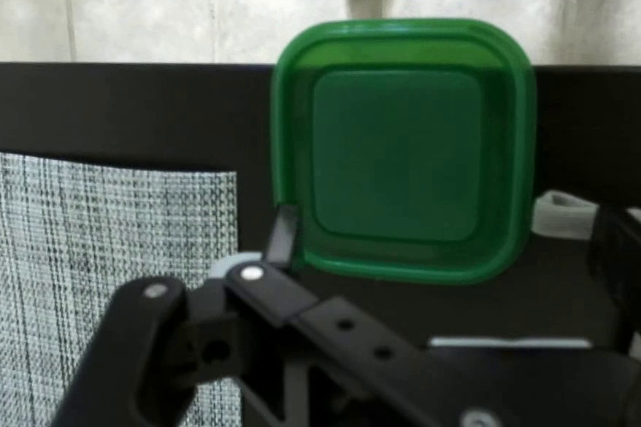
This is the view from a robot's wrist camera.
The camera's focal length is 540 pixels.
The breadth of the green lid at (405,93) is about 3 inches.
